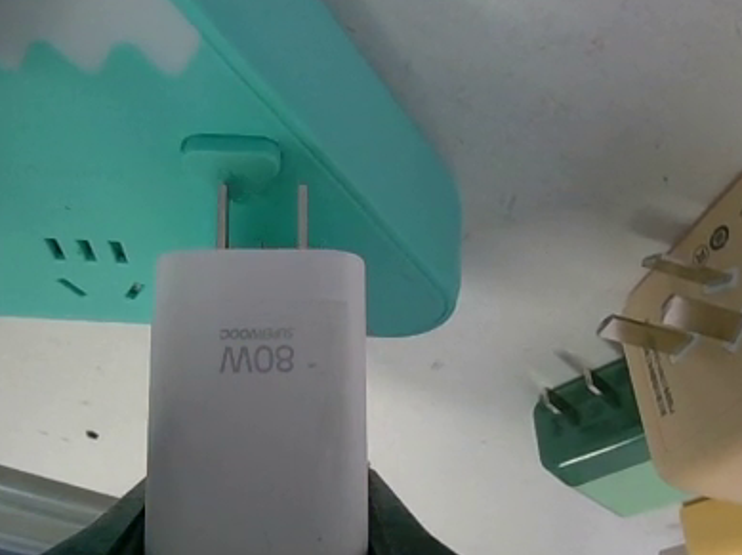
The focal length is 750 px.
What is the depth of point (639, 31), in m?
0.139
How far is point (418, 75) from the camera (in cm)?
15.0
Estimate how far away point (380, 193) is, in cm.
13.3
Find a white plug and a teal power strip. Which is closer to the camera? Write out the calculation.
White plug: at (260, 399), depth ~ 10.5 cm
Teal power strip: at (31, 191), depth ~ 13.4 cm
Compare the depths: 10.5 < 13.4
Closer to the camera: white plug
